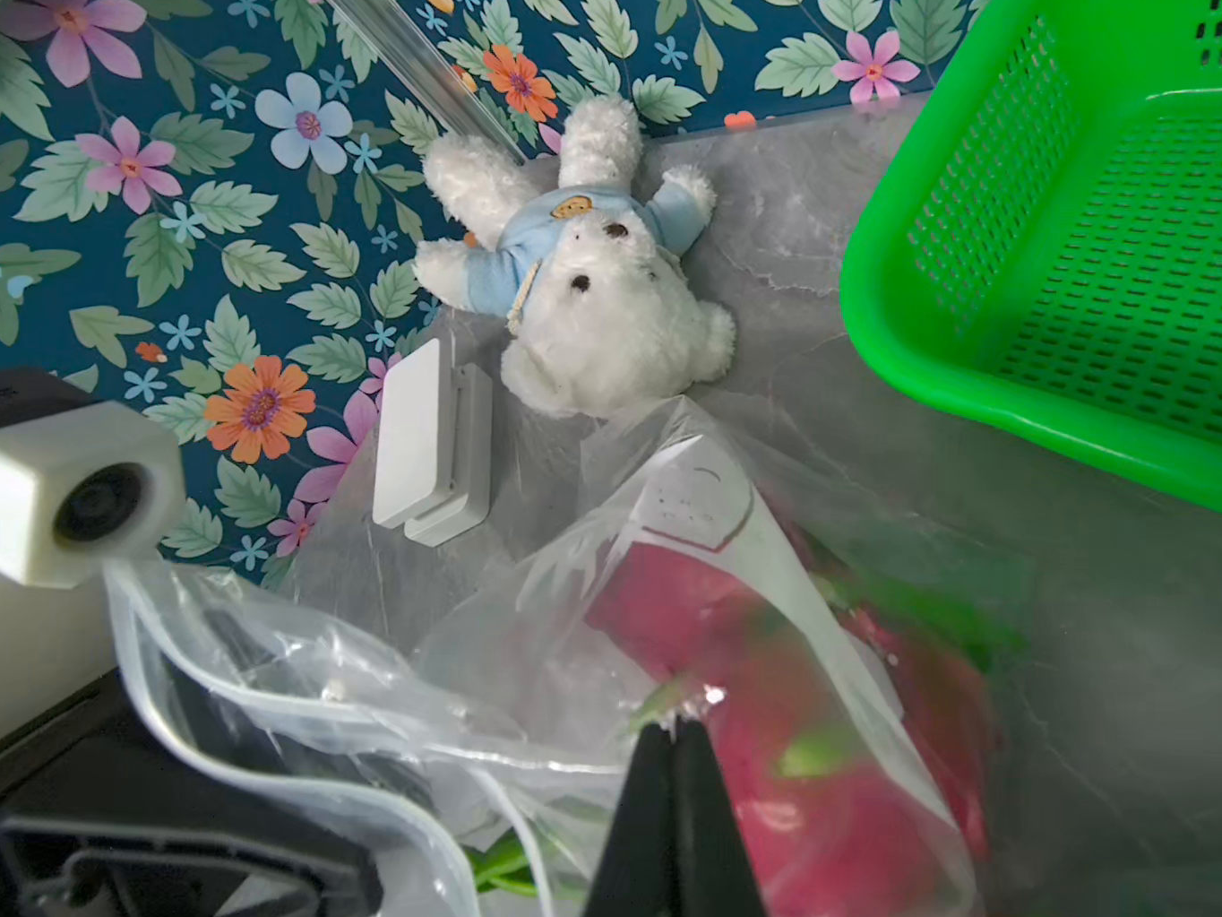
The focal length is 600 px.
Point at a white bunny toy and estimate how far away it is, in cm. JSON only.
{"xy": [572, 267], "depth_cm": 36.7}
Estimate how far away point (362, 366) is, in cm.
68.8
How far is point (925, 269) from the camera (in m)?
0.275
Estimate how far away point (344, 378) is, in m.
0.676
